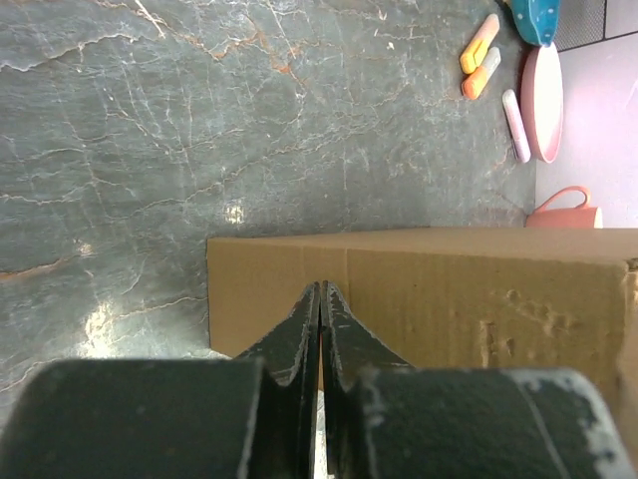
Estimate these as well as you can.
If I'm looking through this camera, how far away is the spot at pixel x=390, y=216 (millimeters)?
343

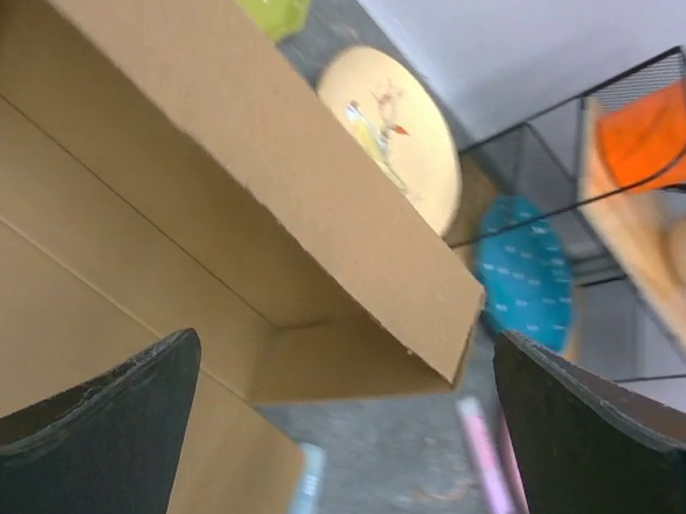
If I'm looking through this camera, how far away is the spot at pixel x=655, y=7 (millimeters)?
519

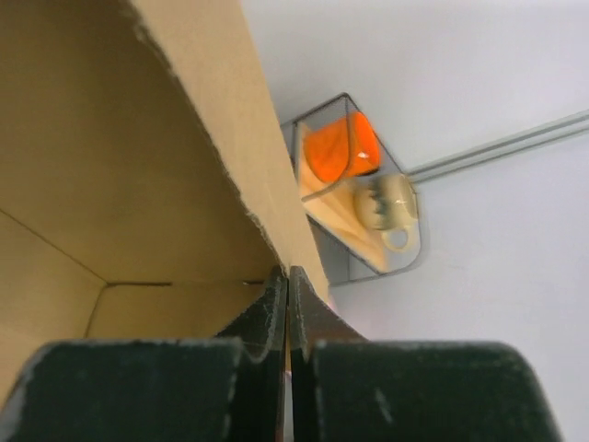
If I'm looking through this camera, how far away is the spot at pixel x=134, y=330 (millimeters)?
256

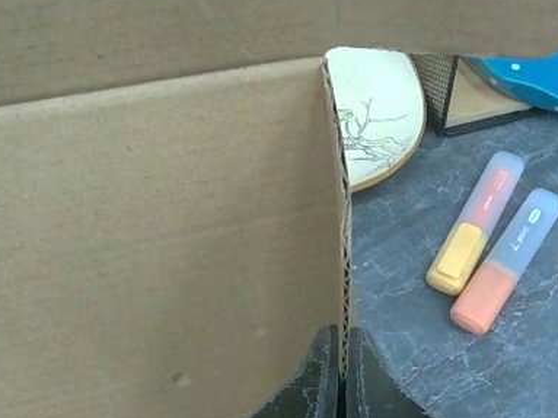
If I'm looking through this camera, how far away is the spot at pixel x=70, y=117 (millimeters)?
135

